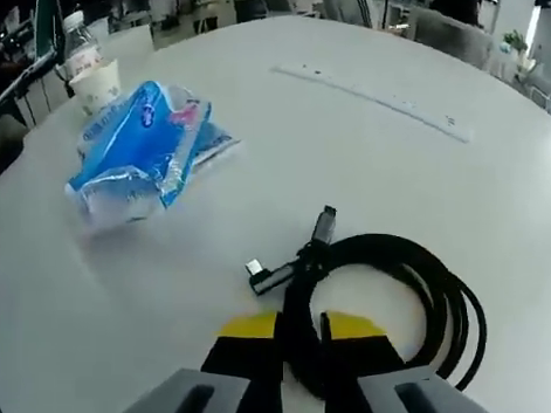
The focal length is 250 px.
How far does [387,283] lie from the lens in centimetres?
12.8

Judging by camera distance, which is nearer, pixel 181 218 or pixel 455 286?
pixel 455 286

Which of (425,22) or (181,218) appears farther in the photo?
(425,22)

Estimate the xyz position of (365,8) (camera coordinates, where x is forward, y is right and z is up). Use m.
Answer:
(1.089, 0.513, 1.229)

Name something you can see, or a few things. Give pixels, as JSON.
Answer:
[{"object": "blue plastic packet", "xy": [140, 148]}, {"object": "coiled black cable", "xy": [404, 300]}]

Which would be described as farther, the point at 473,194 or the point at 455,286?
the point at 473,194

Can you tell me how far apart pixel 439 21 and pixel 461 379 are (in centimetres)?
121.7

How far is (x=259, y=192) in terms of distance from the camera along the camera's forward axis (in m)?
0.178

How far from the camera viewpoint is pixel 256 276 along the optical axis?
0.125 m

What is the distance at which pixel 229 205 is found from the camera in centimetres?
17.1

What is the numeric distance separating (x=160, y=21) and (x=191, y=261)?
19.810ft

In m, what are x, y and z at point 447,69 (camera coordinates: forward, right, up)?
(0.410, 0.392, 0.327)

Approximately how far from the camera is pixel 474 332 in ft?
0.322

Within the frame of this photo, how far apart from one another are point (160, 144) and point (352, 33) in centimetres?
68.1

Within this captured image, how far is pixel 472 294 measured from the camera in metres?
0.110

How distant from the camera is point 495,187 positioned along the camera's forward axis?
172mm

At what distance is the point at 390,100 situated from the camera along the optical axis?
0.894 ft

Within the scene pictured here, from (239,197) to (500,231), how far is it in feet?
0.705
